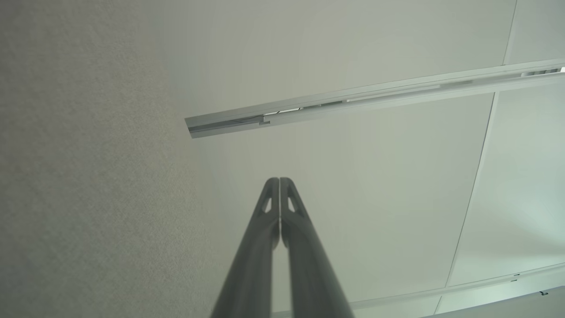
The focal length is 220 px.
The spot at (185, 61) is it farther from camera than the spot at (460, 116)?
Answer: No
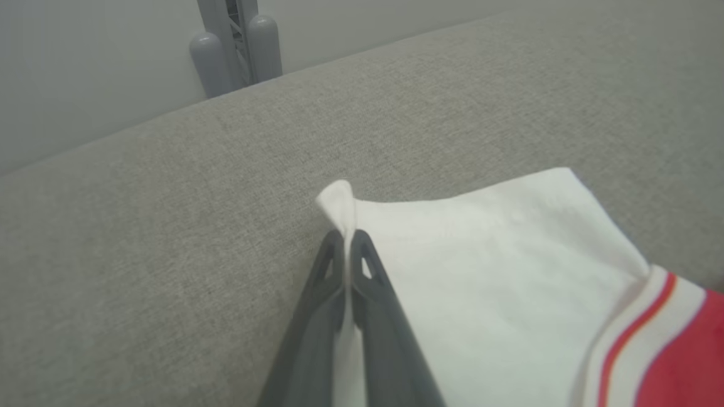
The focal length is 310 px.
The spot at (642, 153) is it farther from camera than the spot at (253, 372)?
Answer: Yes
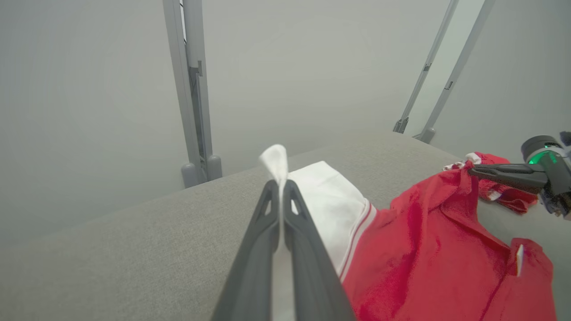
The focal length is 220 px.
The spot at (237, 209) is it farther from camera than the spot at (386, 129)?
Answer: No
